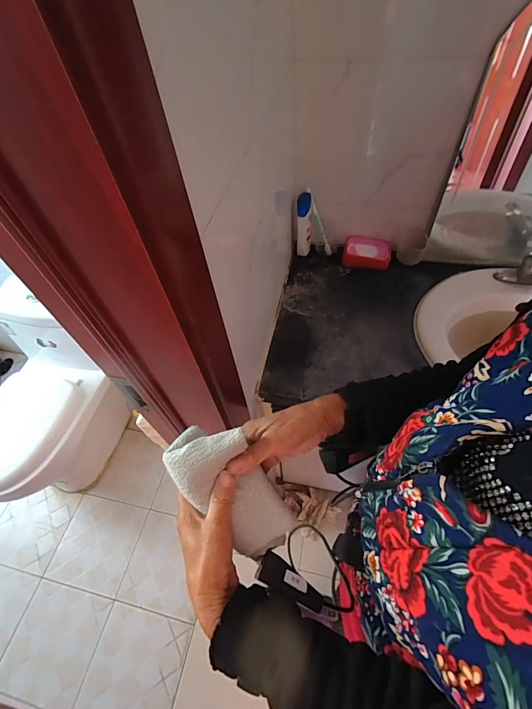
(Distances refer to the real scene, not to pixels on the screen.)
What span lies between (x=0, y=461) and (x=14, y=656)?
64.2 cm

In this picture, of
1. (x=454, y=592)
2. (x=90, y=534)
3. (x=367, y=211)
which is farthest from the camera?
(x=90, y=534)

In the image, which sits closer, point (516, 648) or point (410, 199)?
point (516, 648)

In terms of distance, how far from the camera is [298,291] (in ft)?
2.97

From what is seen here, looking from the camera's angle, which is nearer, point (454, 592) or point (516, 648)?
point (516, 648)

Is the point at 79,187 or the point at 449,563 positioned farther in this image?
the point at 79,187

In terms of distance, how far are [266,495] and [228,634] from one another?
0.397 feet

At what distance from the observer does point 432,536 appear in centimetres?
22.4

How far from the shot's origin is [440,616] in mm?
204

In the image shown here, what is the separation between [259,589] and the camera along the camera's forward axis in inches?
13.68

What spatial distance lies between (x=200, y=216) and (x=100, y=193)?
4.066 feet

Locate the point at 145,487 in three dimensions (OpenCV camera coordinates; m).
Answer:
(-0.492, 0.544, 1.393)

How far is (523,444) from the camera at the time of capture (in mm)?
209

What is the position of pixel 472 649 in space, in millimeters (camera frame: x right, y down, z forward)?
(108, 155, 179)

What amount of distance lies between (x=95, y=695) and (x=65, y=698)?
0.09 m

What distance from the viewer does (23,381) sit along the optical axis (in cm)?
118.8

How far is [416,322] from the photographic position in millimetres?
824

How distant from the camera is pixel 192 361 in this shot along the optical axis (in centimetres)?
40.0

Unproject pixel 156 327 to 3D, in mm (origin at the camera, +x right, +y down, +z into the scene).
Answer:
(-116, -28, 359)

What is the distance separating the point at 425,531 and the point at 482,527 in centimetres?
4.5

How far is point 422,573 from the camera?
22.4cm

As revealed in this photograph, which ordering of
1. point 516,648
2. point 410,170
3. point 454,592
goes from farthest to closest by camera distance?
1. point 410,170
2. point 454,592
3. point 516,648

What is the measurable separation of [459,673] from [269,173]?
1420 mm
